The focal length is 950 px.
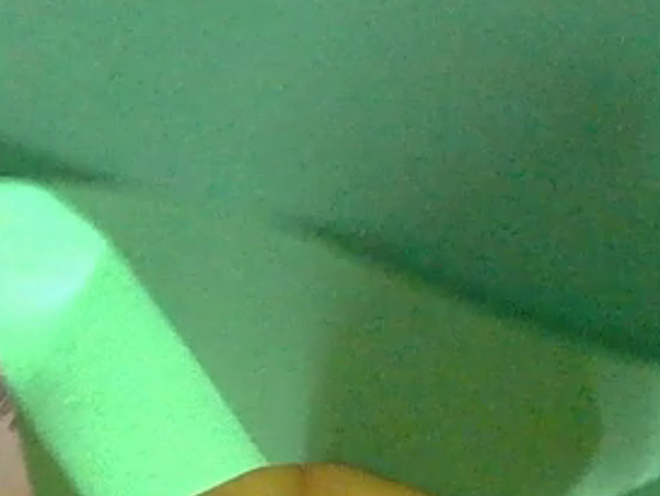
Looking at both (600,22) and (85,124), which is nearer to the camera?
(600,22)

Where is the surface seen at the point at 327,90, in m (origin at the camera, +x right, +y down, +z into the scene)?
(0.000, -0.013, 0.078)

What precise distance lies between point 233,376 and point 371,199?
2.9cm

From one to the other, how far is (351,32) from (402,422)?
0.113 ft

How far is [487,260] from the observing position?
0.074m

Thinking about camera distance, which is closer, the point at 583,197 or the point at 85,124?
the point at 583,197

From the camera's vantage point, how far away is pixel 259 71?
0.082m

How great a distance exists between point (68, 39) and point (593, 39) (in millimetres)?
58

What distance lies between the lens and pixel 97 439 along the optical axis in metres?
0.119

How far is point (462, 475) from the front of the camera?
0.083 meters

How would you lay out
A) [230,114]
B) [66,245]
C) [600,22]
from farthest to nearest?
1. [66,245]
2. [230,114]
3. [600,22]

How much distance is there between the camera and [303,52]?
0.078 m

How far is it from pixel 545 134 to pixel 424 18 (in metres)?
0.012

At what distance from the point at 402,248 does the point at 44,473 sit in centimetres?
7.5

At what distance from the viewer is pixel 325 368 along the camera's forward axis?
8.9cm

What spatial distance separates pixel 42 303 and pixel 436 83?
0.065 meters

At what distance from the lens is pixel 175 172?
9.4 centimetres

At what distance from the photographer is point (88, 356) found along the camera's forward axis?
0.114 m

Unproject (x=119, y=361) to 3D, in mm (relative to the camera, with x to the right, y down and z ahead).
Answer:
(-24, 13, 110)

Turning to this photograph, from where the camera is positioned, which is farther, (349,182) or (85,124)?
(85,124)

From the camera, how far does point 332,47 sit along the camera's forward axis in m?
0.076

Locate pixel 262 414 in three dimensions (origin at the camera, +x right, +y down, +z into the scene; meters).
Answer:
(-0.007, 0.017, 0.098)

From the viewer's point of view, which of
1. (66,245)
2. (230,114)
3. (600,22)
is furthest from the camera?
(66,245)
